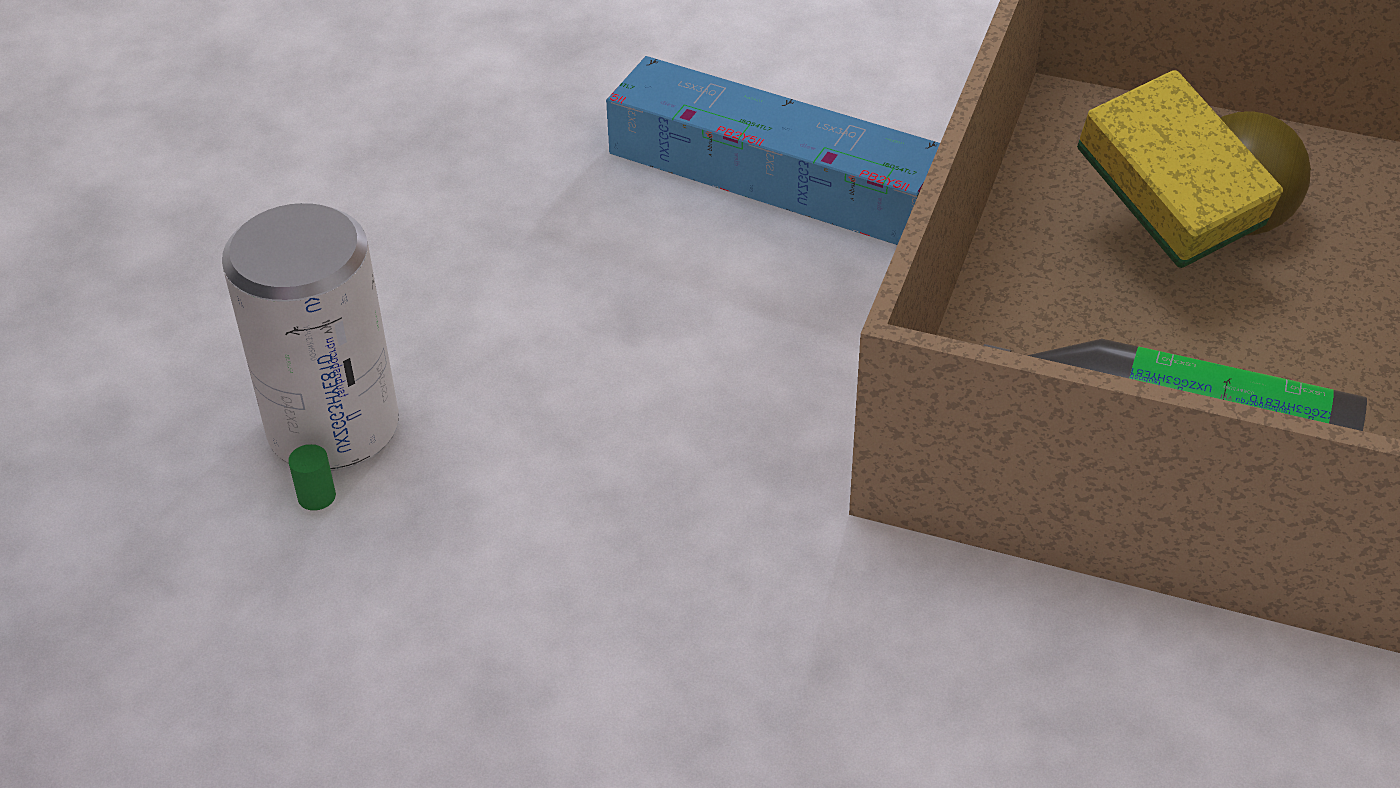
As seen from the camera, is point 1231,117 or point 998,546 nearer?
point 998,546

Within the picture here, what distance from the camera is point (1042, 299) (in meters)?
1.014

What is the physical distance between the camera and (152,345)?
1.003m

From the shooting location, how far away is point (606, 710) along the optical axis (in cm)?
83.8

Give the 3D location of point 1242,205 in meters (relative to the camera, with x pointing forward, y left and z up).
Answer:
(0.958, -0.271, 0.094)

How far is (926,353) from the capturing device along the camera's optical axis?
0.824 meters

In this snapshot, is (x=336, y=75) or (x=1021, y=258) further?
(x=336, y=75)

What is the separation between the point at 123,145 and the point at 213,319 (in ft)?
0.556

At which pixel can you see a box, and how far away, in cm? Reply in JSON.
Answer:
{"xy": [769, 148], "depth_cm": 104.7}

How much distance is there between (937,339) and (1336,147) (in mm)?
398

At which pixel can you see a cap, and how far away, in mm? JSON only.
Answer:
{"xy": [312, 477], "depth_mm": 904}

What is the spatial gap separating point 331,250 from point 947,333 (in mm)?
324

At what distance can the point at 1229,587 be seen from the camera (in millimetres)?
861

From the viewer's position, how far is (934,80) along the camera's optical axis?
1155 millimetres

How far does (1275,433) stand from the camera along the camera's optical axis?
0.788 metres

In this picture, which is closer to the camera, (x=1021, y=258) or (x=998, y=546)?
(x=998, y=546)

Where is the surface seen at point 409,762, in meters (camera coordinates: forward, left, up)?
(0.820, 0.125, -0.158)

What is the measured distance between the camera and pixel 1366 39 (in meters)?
1.065

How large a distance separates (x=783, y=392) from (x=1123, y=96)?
23.4cm
